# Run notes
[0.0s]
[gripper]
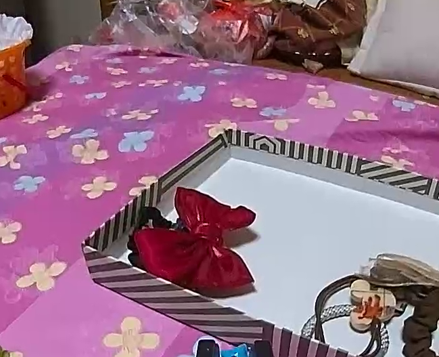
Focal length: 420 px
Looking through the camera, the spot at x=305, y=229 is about 35.5 cm away.
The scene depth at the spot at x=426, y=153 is 49.5 cm.
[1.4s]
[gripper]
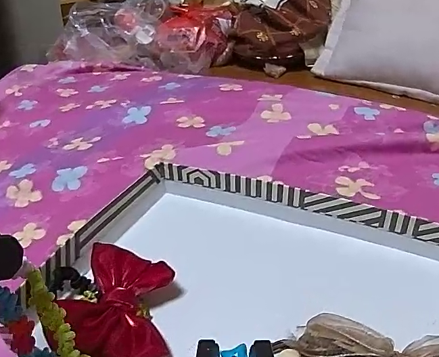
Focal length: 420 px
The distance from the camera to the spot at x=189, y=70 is 85.3 cm.
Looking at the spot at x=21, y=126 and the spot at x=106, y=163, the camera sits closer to the spot at x=106, y=163.
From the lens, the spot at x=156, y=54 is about 93.2 cm away.
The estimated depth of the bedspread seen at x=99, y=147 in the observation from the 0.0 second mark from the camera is 49.6 cm.
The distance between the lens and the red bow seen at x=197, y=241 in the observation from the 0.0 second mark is 30.0 cm.
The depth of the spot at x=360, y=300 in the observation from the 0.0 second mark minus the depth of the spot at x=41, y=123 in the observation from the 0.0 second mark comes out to -34.5 cm.
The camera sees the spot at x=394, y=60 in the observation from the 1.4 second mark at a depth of 79.4 cm.
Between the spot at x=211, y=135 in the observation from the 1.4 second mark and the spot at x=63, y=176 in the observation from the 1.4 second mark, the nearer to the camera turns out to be the spot at x=63, y=176 in the observation from the 1.4 second mark.
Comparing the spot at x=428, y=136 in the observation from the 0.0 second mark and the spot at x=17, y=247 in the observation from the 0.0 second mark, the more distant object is the spot at x=428, y=136 in the observation from the 0.0 second mark.
